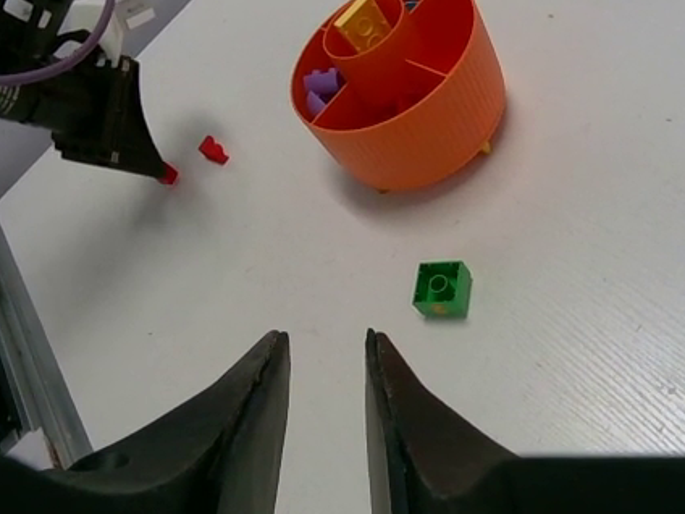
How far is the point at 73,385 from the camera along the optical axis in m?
0.597

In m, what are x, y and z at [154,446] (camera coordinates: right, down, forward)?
(-0.024, 0.024, 0.080)

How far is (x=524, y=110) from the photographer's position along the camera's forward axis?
49.0 centimetres

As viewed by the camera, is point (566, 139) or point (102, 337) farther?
point (102, 337)

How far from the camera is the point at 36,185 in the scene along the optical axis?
0.827m

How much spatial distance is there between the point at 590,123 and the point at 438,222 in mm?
130

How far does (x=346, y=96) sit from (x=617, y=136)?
193mm

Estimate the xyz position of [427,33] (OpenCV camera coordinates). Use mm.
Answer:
(62, -164, 467)

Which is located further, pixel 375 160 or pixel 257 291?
pixel 257 291

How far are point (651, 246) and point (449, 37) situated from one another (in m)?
0.212

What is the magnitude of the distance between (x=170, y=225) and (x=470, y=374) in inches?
14.29

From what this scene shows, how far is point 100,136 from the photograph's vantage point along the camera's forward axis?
1.819ft

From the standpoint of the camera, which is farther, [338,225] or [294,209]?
[294,209]

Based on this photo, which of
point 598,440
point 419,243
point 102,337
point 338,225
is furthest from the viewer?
point 102,337

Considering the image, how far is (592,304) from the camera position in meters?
0.390

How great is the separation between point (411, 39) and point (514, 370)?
0.232 meters

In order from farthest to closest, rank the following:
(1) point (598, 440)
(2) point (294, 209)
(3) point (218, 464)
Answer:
(2) point (294, 209)
(1) point (598, 440)
(3) point (218, 464)

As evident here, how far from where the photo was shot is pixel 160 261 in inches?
24.43

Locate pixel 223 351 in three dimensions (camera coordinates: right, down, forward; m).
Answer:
(-0.098, 0.078, 0.521)

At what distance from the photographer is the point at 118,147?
22.34 inches

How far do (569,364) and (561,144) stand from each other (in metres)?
0.168

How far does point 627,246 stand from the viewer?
1.304 feet

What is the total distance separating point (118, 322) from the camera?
0.608 meters
